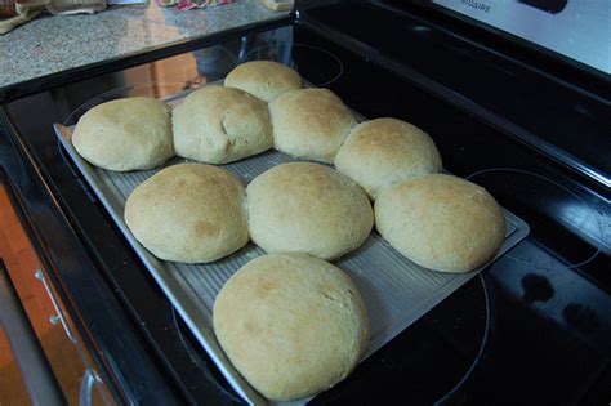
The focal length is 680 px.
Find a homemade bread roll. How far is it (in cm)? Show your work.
Position in the image: (291, 325)
Endpoints: (217, 297), (364, 351)
Apparent size = √((364 − 217)² + (351 − 297)²) = 157 px
Actual size ≈ 11.4 cm
Depth = focal length × actual size / apparent size = 680 × 11.4 / 157 = 49.4 cm
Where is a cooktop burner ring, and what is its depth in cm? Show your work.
Position in the image: (563, 191)
Endpoints: (486, 168), (598, 253)
Apparent size = √((598 − 486)² + (253 − 168)²) = 141 px
Actual size ≈ 13.1 cm
Depth = focal length × actual size / apparent size = 680 × 13.1 / 141 = 63.2 cm
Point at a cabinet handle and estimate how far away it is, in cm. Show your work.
Position in the image: (56, 307)
Endpoints: (36, 270), (75, 343)
Apparent size = √((75 − 36)² + (343 − 270)²) = 83 px
Actual size ≈ 7.4 cm
Depth = focal length × actual size / apparent size = 680 × 7.4 / 83 = 60.6 cm
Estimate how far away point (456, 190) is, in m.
0.586
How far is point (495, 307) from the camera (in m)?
0.553
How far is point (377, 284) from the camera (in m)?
0.565
